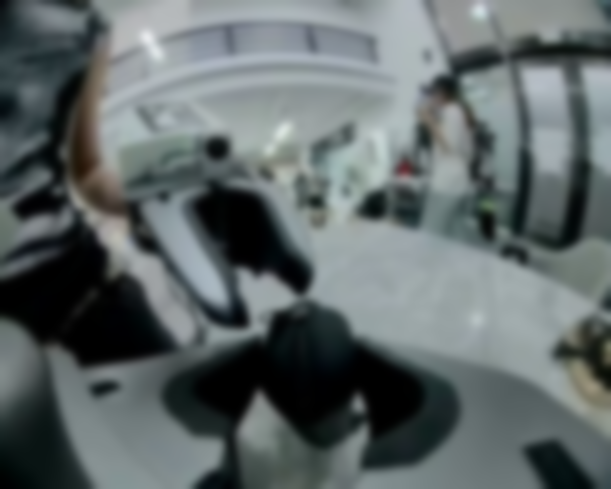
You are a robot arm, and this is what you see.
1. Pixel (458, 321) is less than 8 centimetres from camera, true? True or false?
false
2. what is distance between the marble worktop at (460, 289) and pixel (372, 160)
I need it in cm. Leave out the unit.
352.6
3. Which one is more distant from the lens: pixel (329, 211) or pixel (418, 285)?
pixel (329, 211)
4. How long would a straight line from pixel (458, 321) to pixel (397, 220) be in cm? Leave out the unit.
217.1
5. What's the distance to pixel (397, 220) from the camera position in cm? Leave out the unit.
209.5
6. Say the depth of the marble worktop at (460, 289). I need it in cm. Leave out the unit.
25.4
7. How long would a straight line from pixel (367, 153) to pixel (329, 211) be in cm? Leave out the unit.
255.7
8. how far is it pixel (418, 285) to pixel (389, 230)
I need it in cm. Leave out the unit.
33.1
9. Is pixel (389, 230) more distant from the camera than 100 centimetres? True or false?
false
